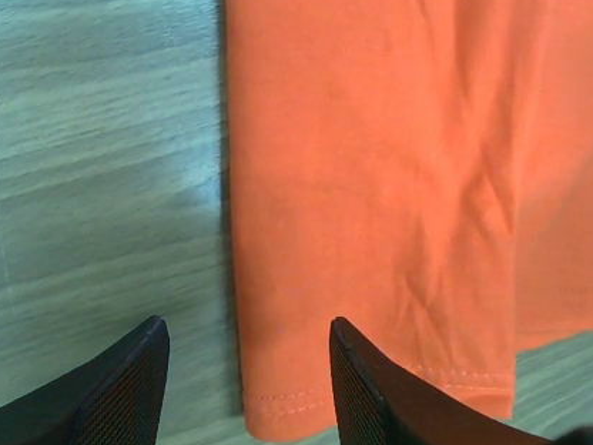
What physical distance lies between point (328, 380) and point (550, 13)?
14.5 centimetres

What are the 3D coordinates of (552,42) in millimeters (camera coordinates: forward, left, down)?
(200, -88, -62)

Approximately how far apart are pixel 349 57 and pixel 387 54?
0.041 ft

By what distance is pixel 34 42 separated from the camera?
13.5cm

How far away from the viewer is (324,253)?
0.595 ft

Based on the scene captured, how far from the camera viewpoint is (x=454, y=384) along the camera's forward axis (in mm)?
198

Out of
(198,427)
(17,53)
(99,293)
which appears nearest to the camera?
(17,53)

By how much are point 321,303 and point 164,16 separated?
3.88 inches

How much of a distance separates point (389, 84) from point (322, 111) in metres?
0.02

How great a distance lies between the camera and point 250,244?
169mm

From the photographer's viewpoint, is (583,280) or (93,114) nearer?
(93,114)

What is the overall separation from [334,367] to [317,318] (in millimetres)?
49

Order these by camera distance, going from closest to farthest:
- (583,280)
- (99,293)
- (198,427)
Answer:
(99,293) → (198,427) → (583,280)

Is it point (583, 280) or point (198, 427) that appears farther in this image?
point (583, 280)

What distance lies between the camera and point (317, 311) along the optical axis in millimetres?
185

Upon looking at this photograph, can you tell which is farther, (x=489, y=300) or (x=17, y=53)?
(x=489, y=300)

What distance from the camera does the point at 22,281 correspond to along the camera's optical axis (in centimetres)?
14.8

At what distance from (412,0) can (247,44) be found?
54 millimetres

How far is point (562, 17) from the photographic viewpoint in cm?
19.9

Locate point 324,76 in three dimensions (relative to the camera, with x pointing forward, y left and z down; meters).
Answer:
(0.167, -0.008, -0.042)

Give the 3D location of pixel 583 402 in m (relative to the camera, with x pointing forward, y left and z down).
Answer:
(0.273, -0.141, 0.089)

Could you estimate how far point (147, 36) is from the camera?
14.6 centimetres

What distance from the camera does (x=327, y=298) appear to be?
0.610 feet
